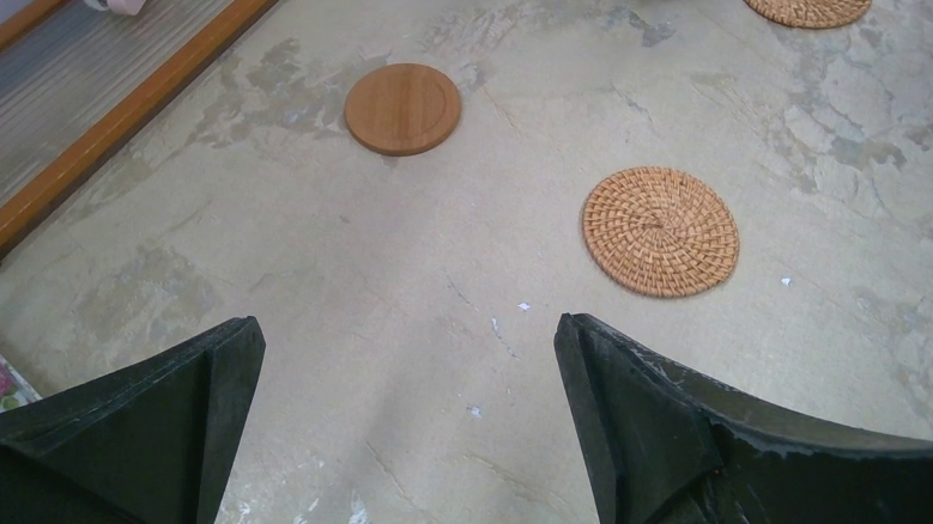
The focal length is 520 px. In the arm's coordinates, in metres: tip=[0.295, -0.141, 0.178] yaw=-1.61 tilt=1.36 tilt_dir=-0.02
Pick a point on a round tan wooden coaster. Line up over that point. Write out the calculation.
Round tan wooden coaster: pixel (403, 102)
Where the gripper would land: (448, 432)
Error right in the picture ≈ -0.032 m
Error up in the picture ≈ 0.243 m
Picture right, in the arm's axes = (cos(yaw), sin(yaw)) = (cos(-1.61), sin(-1.61)) = (-0.039, -0.999)
Picture up, in the arm's axes = (-sin(yaw), cos(yaw)) = (0.999, -0.039)
Move = error right · picture right + error up · picture up = -0.032 · (-0.039, -0.999) + 0.243 · (0.999, -0.039) = (0.244, 0.022) m
Goal = tip + move = (0.295, -0.141) + (0.244, 0.022) = (0.539, -0.119) m
Distance to move = √(0.244² + 0.022²) = 0.245 m
Lined up before moving (within 0.02 m)? 0.245 ≥ 0.02, so no
